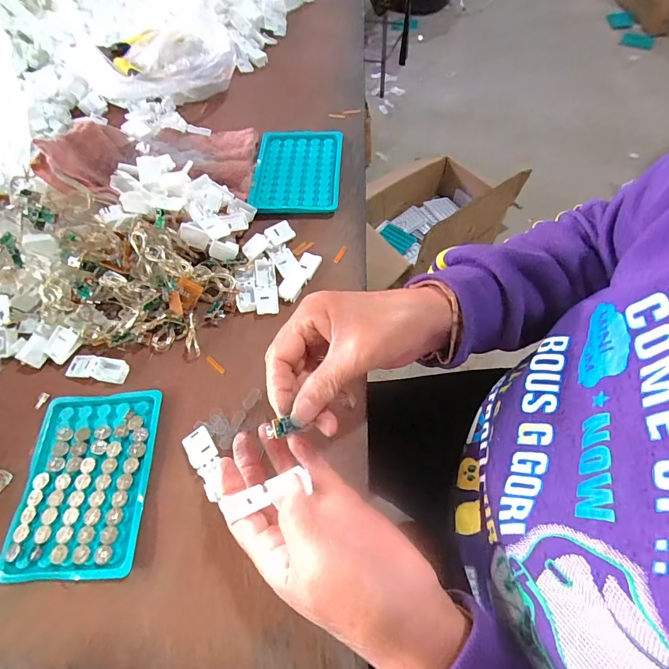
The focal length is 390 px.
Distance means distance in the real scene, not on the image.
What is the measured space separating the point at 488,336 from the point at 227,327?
22.2cm

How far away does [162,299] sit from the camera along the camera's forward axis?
1.109 ft

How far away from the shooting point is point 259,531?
0.758ft

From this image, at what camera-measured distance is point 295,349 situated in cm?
23.9

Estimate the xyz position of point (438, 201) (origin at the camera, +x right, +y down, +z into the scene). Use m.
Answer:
(0.345, -0.442, 1.313)

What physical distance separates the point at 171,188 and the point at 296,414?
0.274m

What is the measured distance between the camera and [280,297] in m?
0.366

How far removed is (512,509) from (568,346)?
0.110 metres

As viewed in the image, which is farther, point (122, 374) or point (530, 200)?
point (530, 200)

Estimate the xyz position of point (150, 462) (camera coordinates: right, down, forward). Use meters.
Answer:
(-0.140, 0.098, 0.301)

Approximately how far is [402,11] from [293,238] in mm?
1860

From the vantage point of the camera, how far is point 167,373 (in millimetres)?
339

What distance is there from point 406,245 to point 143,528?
112.8cm

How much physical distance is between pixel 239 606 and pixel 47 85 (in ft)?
2.310

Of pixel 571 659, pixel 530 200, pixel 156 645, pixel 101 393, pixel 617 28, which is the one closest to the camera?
pixel 571 659

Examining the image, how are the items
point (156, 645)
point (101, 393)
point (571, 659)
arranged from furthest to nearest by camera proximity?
point (101, 393) → point (156, 645) → point (571, 659)

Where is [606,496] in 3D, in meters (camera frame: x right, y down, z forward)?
(0.125, 0.075, 0.182)

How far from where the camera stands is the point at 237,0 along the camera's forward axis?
23.61 inches

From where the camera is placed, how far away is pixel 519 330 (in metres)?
0.290

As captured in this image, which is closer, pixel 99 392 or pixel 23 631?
pixel 23 631

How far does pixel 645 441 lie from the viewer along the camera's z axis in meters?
0.181

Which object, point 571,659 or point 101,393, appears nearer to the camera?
point 571,659

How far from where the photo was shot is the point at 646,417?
0.182m
